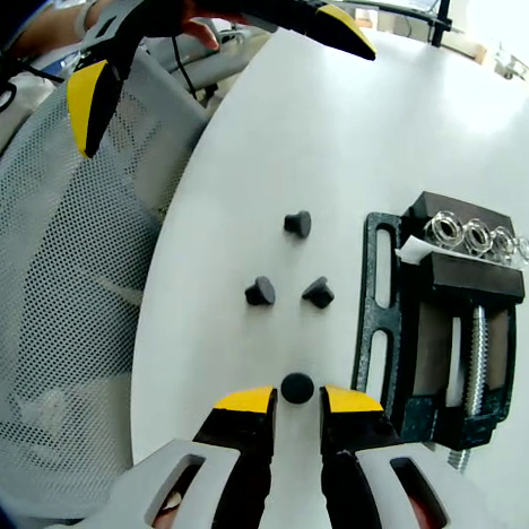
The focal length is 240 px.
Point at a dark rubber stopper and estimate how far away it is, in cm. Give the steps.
Position in the image: (319, 294)
Opposite edges: (310, 284), (330, 304)
Span in pixels = √((330 - 310)² + (304 - 284)²) = 28 px
Real span ≈ 1.6 cm
Depth = focal length · real span / span in pixels = 240 · 1.6 / 28 = 13.7 cm
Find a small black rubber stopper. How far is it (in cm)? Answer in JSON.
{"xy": [296, 388], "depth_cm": 12.3}
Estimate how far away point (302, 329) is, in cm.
14.8
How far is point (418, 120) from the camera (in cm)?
20.9
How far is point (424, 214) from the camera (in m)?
0.122
